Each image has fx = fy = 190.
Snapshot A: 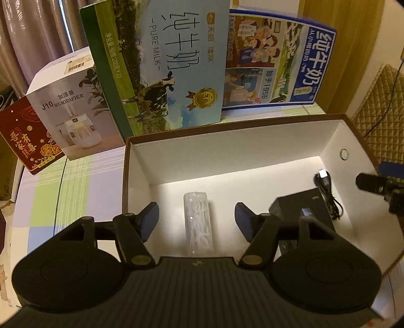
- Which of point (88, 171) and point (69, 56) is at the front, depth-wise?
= point (69, 56)
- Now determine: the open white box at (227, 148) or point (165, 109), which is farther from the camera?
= point (165, 109)
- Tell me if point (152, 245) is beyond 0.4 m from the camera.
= Nope.
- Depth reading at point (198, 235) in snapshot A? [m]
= 0.212
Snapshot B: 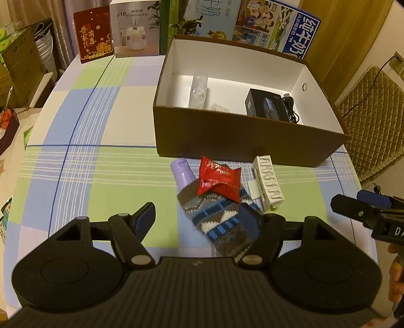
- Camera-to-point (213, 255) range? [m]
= 0.257
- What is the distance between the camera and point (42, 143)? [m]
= 0.298
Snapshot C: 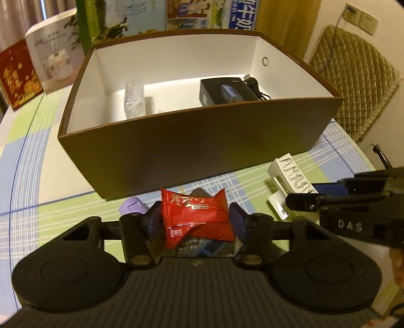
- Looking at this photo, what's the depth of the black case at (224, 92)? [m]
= 0.290
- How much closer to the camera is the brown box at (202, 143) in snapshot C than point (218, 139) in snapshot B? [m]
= 0.100
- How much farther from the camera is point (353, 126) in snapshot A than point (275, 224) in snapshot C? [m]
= 0.141
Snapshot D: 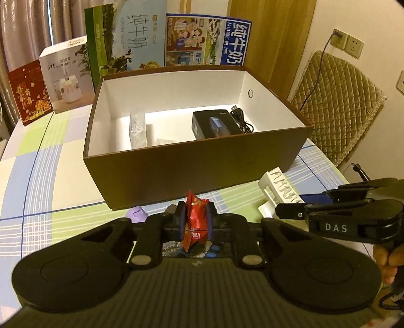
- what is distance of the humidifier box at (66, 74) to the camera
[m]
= 0.351
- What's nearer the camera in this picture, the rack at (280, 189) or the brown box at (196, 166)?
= rack
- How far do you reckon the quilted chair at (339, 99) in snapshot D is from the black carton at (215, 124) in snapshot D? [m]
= 0.690
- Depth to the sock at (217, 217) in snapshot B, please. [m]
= 0.242
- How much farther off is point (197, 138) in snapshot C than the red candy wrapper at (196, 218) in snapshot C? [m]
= 0.040
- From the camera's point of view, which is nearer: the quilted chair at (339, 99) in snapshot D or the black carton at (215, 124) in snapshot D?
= black carton
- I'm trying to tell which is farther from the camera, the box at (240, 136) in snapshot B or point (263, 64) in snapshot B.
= point (263, 64) in snapshot B
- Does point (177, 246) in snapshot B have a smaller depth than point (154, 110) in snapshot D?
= Yep.
